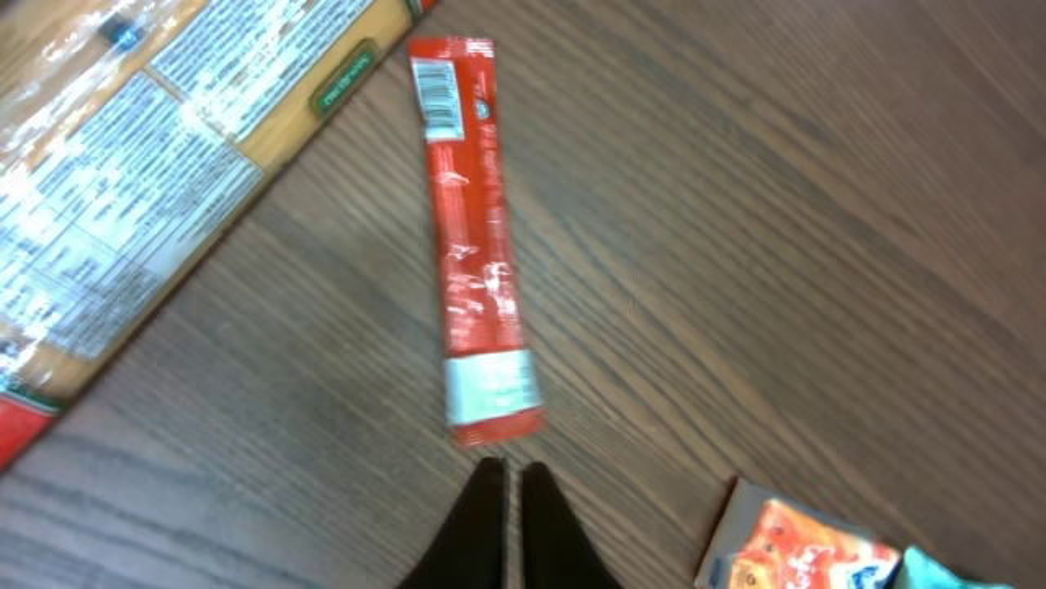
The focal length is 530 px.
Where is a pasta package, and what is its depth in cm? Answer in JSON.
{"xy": [172, 95], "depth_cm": 15.9}
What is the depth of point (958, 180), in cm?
27.7
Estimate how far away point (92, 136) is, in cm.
15.4
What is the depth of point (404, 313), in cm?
20.8
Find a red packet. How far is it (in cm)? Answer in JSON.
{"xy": [492, 385], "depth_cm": 21.0}
